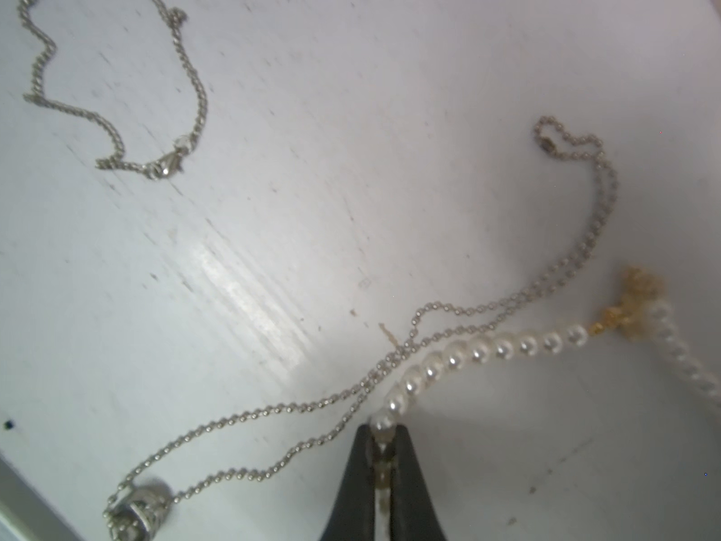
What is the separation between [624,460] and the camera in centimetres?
9.5

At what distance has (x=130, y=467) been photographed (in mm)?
104

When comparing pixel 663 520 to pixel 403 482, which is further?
pixel 663 520

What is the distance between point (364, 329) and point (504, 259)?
0.160ft

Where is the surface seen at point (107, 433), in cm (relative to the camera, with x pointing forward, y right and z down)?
(10.4, -8.2, 4.9)

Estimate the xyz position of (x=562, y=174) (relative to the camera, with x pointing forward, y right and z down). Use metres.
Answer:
(0.090, 0.062, -0.028)

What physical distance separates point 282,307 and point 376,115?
0.205ft

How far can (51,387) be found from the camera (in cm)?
10.3

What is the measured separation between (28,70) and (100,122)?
0.081 ft

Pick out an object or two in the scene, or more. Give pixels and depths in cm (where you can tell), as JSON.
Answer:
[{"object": "pearl necklace", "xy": [458, 351]}, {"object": "gold clasp", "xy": [636, 290], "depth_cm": 9.0}, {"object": "thin curb chain", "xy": [164, 169]}, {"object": "ball chain", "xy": [545, 139]}]

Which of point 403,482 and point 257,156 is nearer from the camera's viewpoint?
point 403,482

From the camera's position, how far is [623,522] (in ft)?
0.32

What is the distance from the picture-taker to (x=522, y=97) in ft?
0.29

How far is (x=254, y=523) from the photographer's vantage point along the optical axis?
0.339 ft

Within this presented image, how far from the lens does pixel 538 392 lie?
0.312ft

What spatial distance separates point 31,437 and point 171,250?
0.241 ft

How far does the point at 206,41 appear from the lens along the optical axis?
93mm
